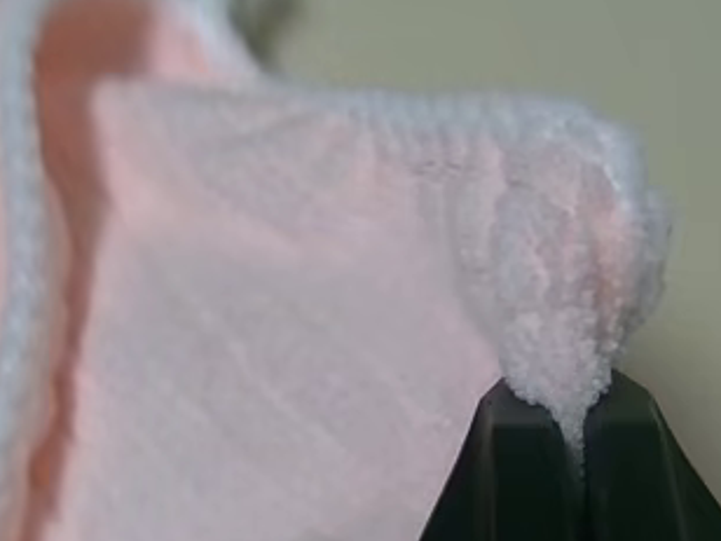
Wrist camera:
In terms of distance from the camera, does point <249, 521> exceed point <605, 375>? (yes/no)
yes

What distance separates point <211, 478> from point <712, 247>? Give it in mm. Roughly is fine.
138mm

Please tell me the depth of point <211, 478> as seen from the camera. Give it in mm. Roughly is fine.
187mm

